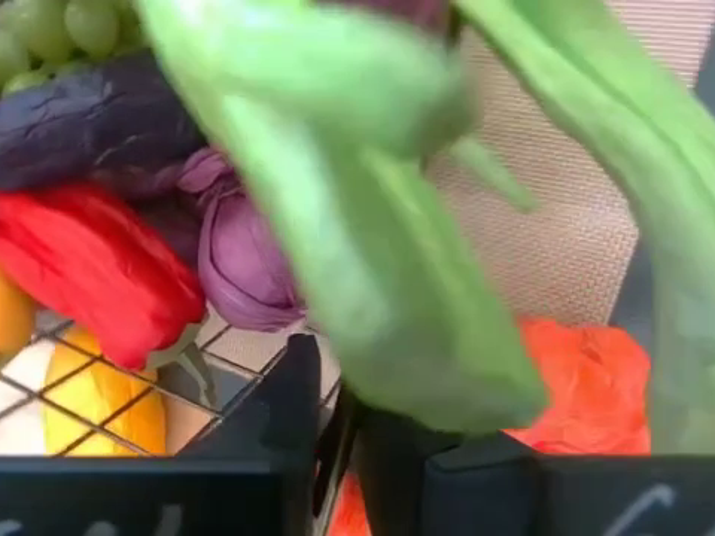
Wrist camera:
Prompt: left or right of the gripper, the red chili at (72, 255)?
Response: left

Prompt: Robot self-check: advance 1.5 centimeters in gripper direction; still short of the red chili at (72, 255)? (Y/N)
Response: Y

